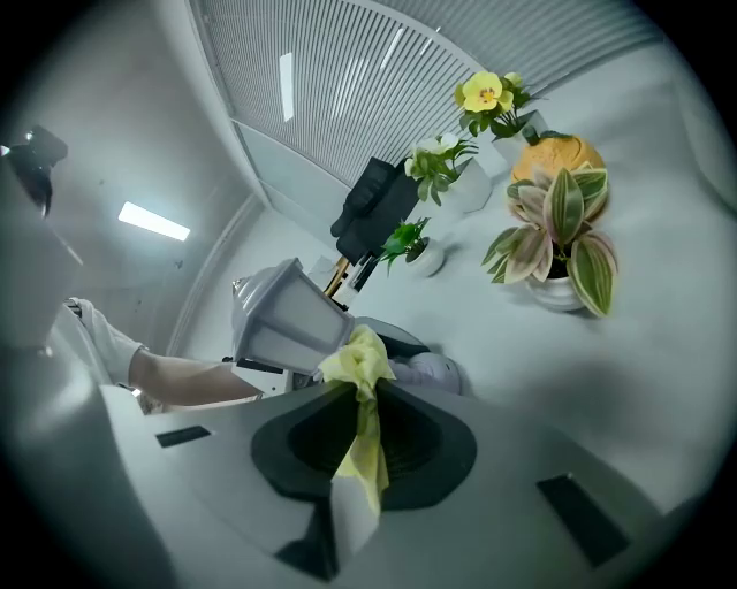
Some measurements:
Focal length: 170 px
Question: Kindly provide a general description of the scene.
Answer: The photograph is a tilted, wide-angle indoor view of a pale surface holding several potted plants, a round orange object and a lantern-shaped object. A gripper in the foreground has a strip of yellow fabric-like material at its centre, and a person's arm is visible on the left. Ceiling lights and a finely ribbed wall or blind appear in the background.

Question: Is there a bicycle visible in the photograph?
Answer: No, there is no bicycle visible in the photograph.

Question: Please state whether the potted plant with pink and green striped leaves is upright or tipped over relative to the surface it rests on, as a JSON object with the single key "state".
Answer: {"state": "upright"}

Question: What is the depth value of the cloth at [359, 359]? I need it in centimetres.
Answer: roughly 10.2 centimetres

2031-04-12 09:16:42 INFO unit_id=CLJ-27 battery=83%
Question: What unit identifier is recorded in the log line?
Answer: The unit identifier recorded in the log line is CLJ-27.

